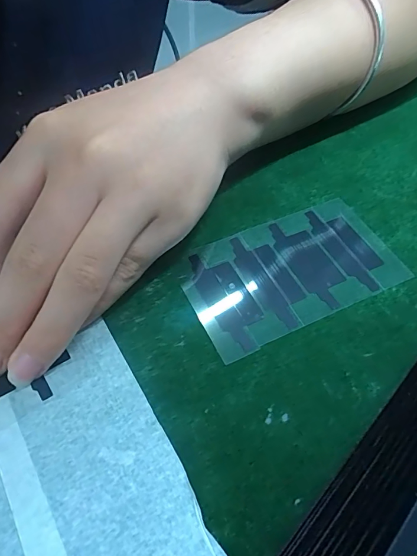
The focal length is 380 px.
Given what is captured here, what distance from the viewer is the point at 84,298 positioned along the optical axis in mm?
129

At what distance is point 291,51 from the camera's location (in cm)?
18.0

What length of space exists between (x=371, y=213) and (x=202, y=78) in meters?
0.101

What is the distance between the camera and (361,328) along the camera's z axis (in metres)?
0.152

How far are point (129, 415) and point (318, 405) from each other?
0.067 metres

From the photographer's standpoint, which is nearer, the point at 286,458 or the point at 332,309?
the point at 286,458

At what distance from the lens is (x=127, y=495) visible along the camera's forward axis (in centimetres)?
11.5

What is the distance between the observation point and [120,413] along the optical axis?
131 mm

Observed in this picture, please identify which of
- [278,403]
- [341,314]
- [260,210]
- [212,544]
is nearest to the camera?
[212,544]

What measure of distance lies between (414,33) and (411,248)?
12.2 centimetres

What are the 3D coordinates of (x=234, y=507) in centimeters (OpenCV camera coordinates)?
(0.8, 7.1, 11.3)

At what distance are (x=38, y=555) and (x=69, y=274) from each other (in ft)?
0.277

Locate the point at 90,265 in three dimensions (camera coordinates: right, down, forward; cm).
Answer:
(-4.0, -0.4, 12.8)

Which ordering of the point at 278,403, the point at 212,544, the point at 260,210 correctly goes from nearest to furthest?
the point at 212,544 < the point at 278,403 < the point at 260,210

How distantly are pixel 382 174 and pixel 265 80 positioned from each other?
0.083 metres

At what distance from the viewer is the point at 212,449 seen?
0.406 ft

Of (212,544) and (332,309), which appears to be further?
(332,309)

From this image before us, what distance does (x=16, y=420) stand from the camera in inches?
5.06

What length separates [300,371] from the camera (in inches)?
5.53

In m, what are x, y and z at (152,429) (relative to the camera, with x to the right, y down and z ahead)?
(-0.019, 0.052, 0.127)

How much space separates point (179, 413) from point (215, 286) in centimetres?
5.6

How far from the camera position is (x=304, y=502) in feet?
0.375

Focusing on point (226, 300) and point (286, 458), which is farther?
point (226, 300)
